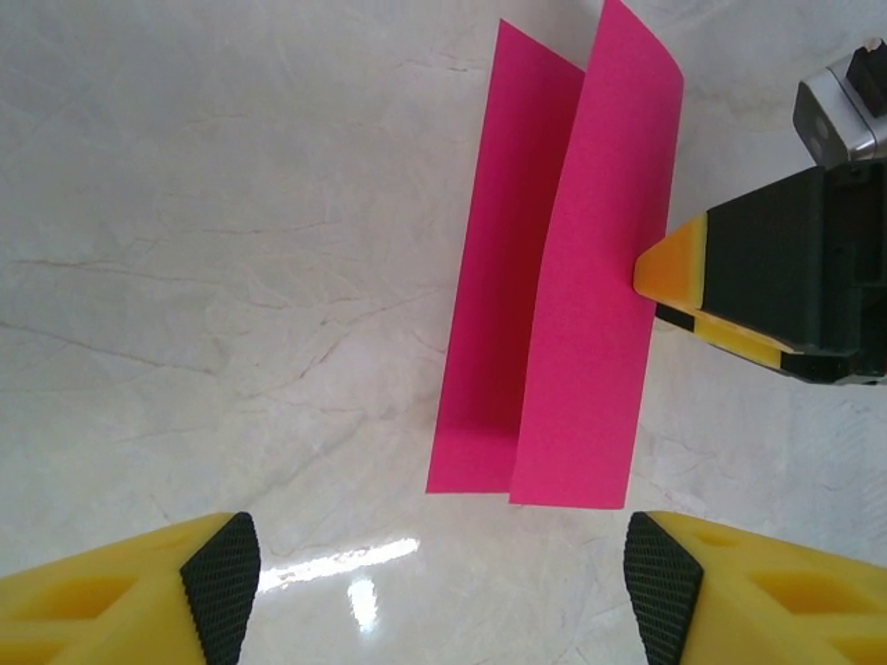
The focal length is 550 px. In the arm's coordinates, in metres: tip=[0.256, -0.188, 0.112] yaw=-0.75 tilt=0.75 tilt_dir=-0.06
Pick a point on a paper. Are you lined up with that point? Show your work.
Paper: at (549, 338)
Going straight down, the gripper lands at: (260, 447)
Gap right in the image ≈ 0.097 m
Gap up in the image ≈ 0.033 m
Image right, in the arm's axes = (cos(yaw), sin(yaw)) = (cos(-0.75), sin(-0.75)) = (0.732, -0.682)
Image up, in the arm's axes = (-sin(yaw), cos(yaw)) = (0.682, 0.732)
Move = gap right · image right + gap up · image up = 0.097 · (0.732, -0.682) + 0.033 · (0.682, 0.732) = (0.094, -0.042) m
Goal = tip + move = (0.256, -0.188) + (0.094, -0.042) = (0.350, -0.230) m
Distance to move = √(0.094² + (-0.042)²) = 0.103 m
Lined up (within 0.02 m)? 0.103 ≥ 0.02, so no
